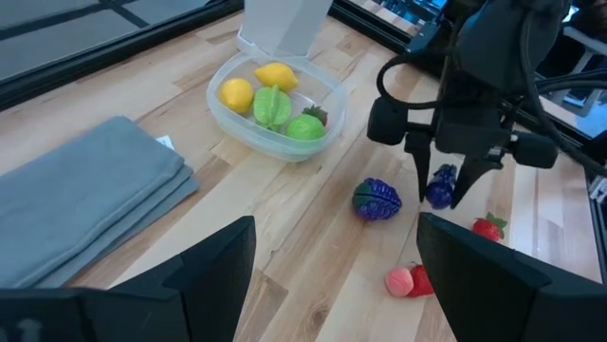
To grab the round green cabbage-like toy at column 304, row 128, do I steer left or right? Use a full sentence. Relative to the gripper, the round green cabbage-like toy at column 304, row 128 is on the left.
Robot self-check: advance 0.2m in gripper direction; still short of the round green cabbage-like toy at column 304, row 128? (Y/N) Y.
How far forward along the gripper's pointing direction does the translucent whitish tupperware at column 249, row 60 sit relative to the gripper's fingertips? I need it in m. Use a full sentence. The fingertips would draw level with the translucent whitish tupperware at column 249, row 60 after a forward move of 0.378m.
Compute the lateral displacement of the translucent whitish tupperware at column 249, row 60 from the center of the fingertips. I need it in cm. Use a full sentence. Lining my fingers up with the translucent whitish tupperware at column 249, row 60 takes a sideways move of 9.4cm to the left.
